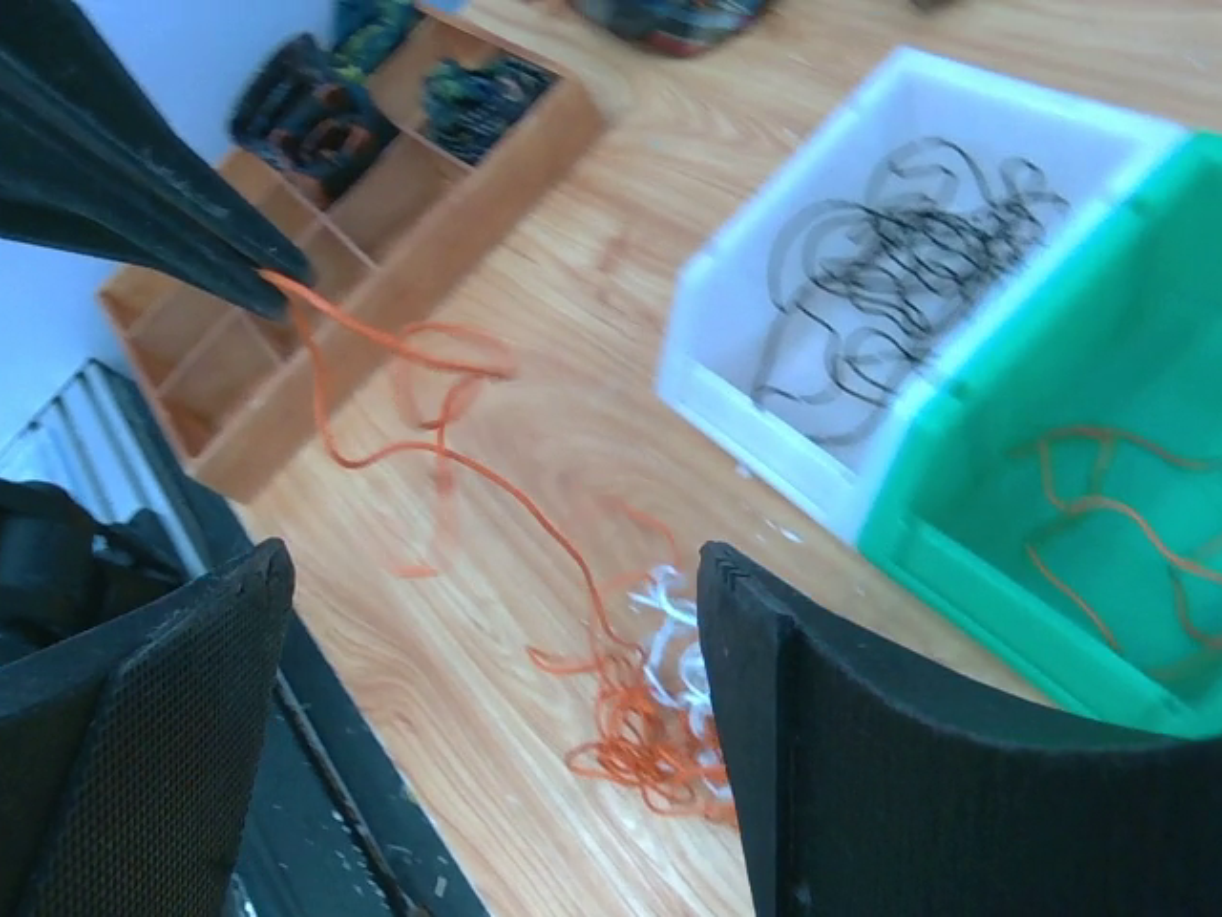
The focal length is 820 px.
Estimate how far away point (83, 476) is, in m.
0.645
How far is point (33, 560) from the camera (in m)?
0.409
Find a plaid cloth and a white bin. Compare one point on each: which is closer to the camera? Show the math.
Plaid cloth: at (478, 100), depth ~ 51.5 cm
White bin: at (1095, 144), depth ~ 30.0 cm
Depths: 30.0 < 51.5
Closer to the camera: white bin
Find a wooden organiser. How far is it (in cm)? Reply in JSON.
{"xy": [392, 285], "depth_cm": 51.1}
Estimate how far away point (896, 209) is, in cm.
40.3
